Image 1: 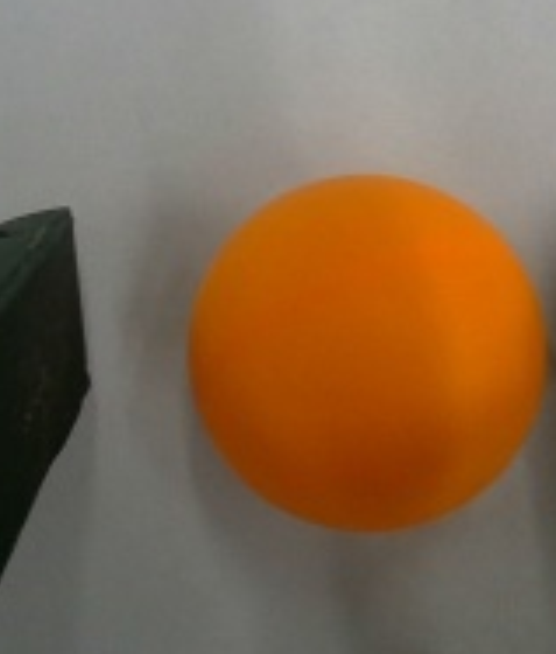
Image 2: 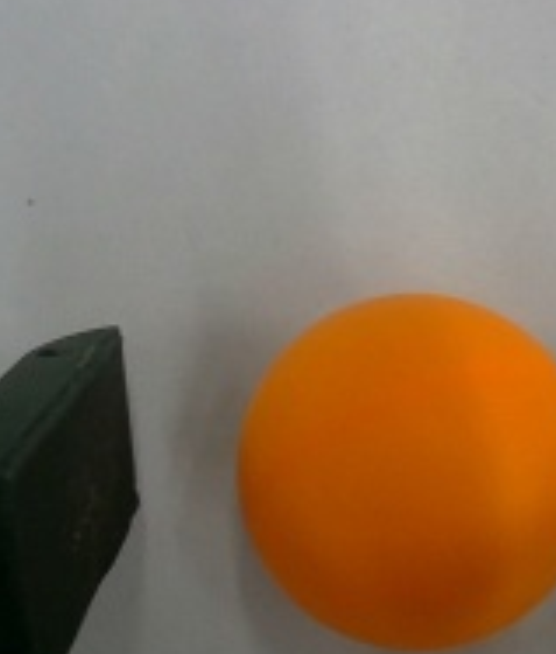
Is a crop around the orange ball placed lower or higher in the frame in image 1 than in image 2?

higher

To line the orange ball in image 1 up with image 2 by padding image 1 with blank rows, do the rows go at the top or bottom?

top

